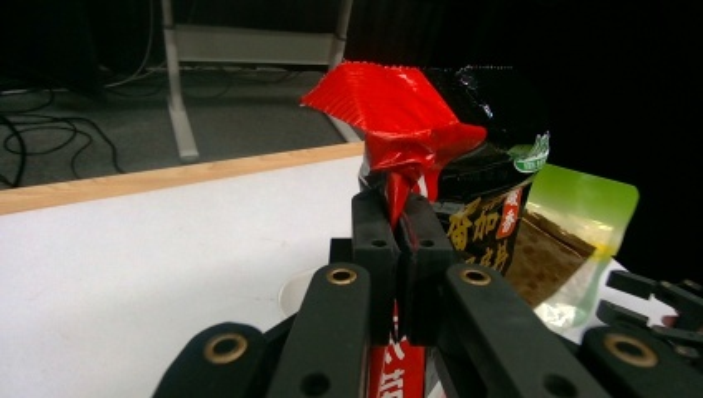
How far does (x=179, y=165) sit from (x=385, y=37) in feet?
4.698

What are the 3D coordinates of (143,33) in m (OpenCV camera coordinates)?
(-0.896, -0.712, 1.534)

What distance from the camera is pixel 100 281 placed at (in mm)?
323

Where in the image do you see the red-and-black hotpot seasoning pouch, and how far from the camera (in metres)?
(448, 181), 0.119 metres

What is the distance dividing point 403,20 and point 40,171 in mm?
1909

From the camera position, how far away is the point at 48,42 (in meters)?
1.277

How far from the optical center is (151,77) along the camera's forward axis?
1.763 metres

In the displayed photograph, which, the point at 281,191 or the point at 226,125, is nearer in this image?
the point at 281,191

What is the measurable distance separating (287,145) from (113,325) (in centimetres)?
139.0

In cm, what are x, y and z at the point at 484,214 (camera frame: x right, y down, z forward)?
(5.0, 0.6, 13.6)

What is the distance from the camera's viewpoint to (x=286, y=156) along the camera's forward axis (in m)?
0.534

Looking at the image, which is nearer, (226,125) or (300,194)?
(300,194)

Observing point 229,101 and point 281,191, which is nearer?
point 281,191

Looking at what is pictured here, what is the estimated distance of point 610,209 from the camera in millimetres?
258

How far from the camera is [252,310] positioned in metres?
0.335

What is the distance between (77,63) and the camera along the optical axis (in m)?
1.301

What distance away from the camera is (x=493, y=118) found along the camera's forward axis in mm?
111

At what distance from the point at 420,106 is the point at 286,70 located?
2.230 m
